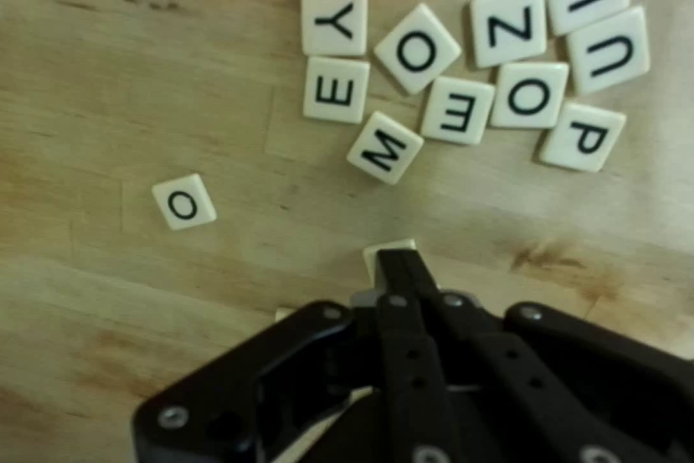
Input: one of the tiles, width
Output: roughly 0.8 inches
